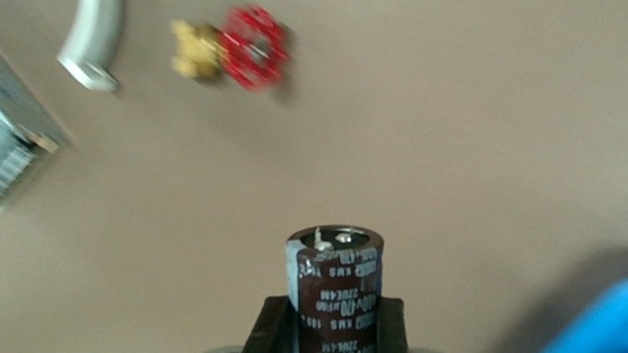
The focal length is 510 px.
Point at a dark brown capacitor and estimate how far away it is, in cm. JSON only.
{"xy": [334, 312], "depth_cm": 14.3}
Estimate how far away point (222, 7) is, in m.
0.35
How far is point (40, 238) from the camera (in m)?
0.41
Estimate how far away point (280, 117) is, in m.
0.35
